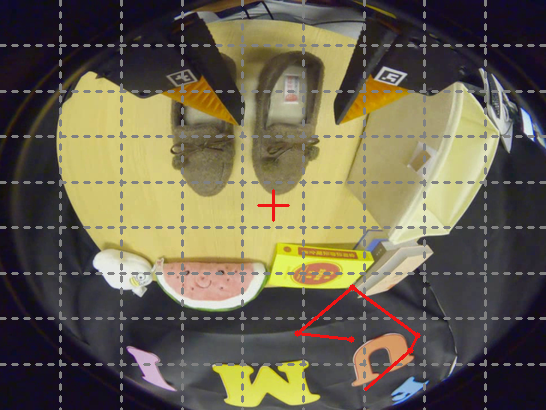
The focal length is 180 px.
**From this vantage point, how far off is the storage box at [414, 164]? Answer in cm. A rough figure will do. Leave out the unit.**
16

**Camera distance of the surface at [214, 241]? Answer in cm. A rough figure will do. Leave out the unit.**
42

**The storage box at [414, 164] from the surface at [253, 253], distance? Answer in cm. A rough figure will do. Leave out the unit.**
42

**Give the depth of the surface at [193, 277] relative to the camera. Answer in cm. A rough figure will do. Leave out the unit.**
40

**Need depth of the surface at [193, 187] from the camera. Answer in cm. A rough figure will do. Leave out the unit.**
24

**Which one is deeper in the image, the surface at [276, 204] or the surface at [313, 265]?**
surface at [313, 265]

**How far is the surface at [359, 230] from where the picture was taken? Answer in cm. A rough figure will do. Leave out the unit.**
44

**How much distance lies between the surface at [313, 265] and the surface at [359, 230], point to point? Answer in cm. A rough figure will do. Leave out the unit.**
16

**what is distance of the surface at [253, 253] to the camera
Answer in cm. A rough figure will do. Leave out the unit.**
46

